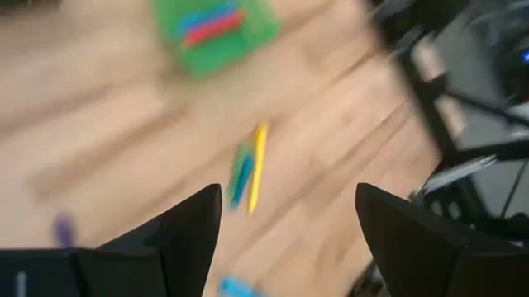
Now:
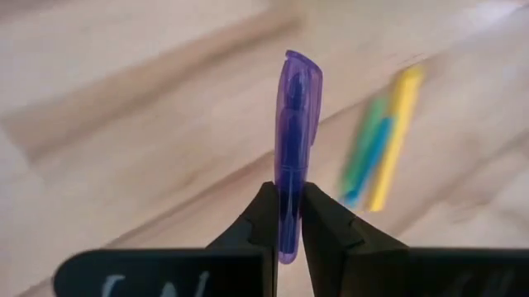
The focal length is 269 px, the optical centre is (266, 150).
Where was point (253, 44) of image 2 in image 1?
[162, 125]
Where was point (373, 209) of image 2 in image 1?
[250, 209]
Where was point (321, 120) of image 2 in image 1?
[207, 161]
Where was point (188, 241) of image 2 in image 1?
hidden
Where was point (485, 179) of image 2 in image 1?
[327, 184]
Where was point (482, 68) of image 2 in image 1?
[309, 119]
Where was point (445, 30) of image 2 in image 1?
[280, 102]
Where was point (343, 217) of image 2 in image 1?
on the gripper
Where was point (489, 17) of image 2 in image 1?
[307, 92]
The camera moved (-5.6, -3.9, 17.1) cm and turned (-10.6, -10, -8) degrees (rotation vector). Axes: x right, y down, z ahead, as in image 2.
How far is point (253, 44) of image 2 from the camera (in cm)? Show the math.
Same point in image 1: (162, 125)
Lens distortion: small
With the camera's turn undone = (162, 125) rotated by (10.6, 10, 8) degrees = (218, 65)
Shift in x = 218 - 253 = -35 px
Pixels from centre = 218 - 266 = -48 px
Depth = (focal length · move right - pixels from centre · move ahead) / shift = (269 · (-5.6) - (-48) · 17.1) / (-35) = (-1506.4 - (-820.8)) / (-35) = -685.6 / (-35) = 19.6 cm
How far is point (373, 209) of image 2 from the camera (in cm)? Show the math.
Same point in image 1: (250, 209)
Lens distortion: small
With the camera's turn undone = (250, 209) rotated by (10.6, 10, 8) degrees = (292, 159)
Shift in x = 292 - 373 = -81 px
Pixels from centre = 292 - 266 = 26 px
Depth = (focal length · move right - pixels from centre · move ahead) / shift = (269 · (-5.6) - 26 · 17.1) / (-81) = (-1506.4 - 444.6) / (-81) = -1951 / (-81) = 24.1 cm
